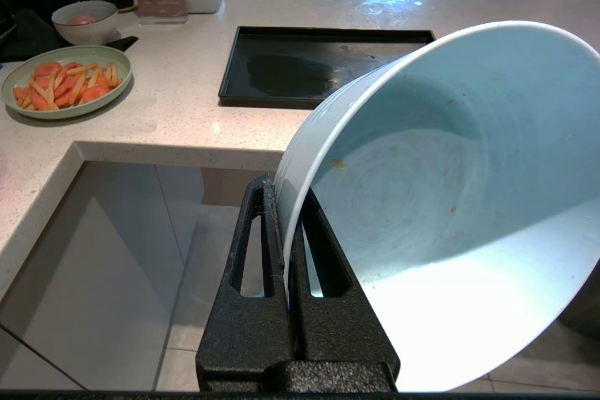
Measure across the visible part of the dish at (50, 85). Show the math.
Real span ≈ 19.2 cm
Opposite edges: (0, 95), (130, 71)
Apparent span = sqrt((130 - 0)^2 + (95 - 71)^2) = 132 px
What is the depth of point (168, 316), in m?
1.035
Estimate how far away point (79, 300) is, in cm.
57.0
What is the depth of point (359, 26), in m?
0.731
